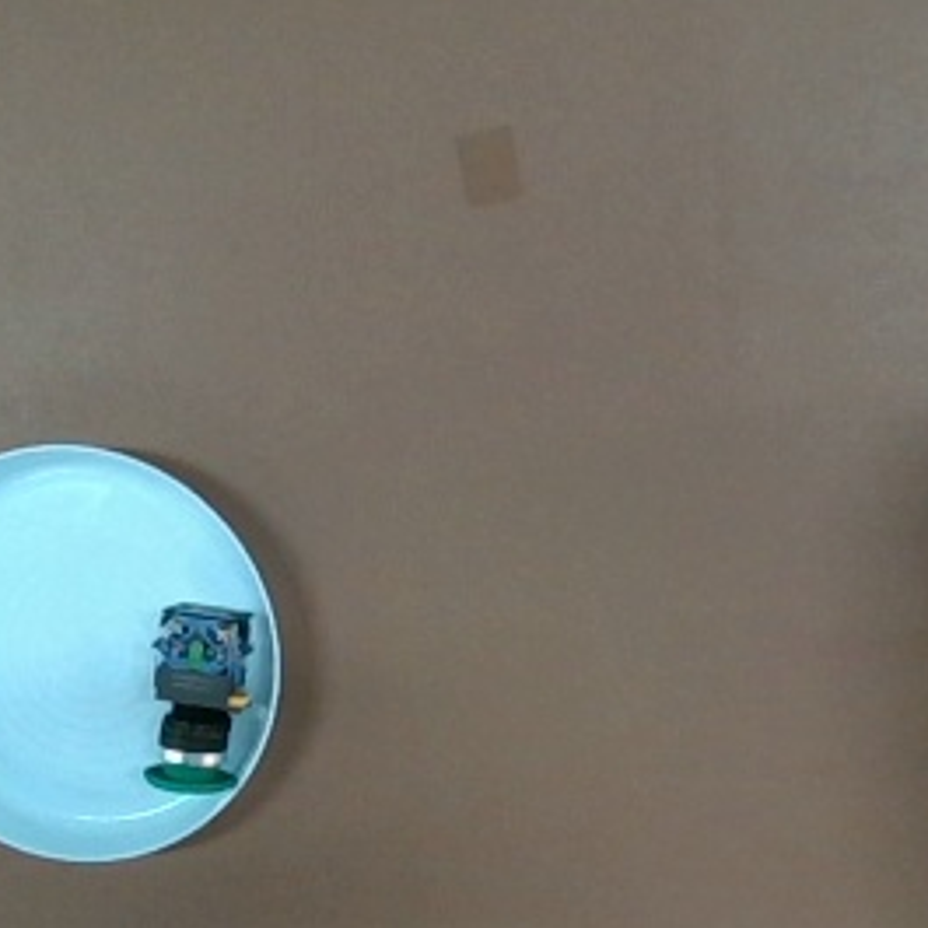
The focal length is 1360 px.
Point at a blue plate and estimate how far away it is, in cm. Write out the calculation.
Location: (33, 572)
Edge pixels: (75, 446), (75, 859)
Size in the image = 859 - 446 = 413 px
True size ~ 18.3 cm
Distance from the camera = focal length * true size / size in the image = 1360 * 18.3 / 413 = 60.3 cm
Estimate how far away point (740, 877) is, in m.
0.594
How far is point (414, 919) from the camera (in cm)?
61.2
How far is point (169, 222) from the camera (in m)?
0.572
